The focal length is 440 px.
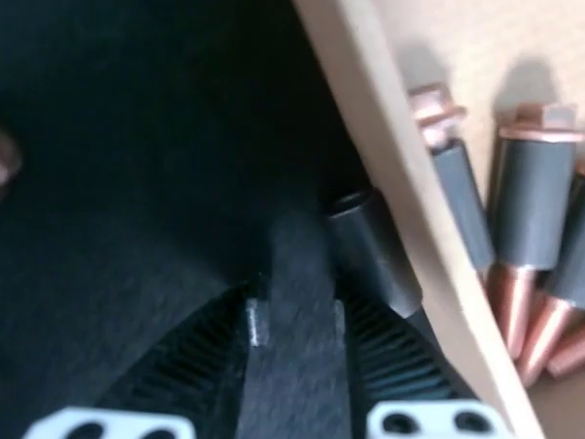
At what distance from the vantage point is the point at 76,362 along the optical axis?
14.7 cm

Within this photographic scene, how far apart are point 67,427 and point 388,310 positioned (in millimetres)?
73

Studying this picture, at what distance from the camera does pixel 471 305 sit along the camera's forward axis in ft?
0.367

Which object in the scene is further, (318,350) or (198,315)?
(318,350)

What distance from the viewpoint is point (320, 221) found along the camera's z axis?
0.149 meters

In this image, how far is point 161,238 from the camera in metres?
0.142

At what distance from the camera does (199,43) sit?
5.10 inches

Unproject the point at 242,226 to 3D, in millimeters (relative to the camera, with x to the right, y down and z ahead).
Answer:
(-16, 2, 145)

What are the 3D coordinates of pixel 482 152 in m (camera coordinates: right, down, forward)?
(0.068, -0.024, 0.153)

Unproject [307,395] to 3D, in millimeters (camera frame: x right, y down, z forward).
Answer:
(6, 67, 166)

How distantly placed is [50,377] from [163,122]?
92 millimetres

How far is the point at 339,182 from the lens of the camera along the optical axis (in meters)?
0.146

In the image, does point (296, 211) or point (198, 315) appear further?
point (296, 211)

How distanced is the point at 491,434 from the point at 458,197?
0.272ft

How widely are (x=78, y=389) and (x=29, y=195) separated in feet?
0.218

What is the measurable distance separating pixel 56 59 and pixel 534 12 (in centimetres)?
14.9

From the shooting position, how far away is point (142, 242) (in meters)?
0.141

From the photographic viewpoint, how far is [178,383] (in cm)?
9.2

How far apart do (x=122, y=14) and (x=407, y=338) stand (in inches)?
4.54

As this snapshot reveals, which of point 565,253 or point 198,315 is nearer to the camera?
point 198,315

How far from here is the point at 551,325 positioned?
6.22 inches
